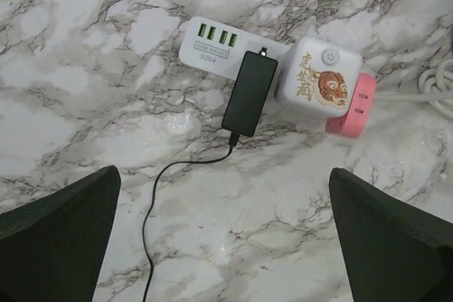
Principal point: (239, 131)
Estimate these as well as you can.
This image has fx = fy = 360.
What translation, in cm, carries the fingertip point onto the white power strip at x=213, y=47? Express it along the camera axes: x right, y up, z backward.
(-1.9, 10.0, -19.7)
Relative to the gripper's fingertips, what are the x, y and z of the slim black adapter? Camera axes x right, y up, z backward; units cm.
(2.2, 7.2, -15.4)
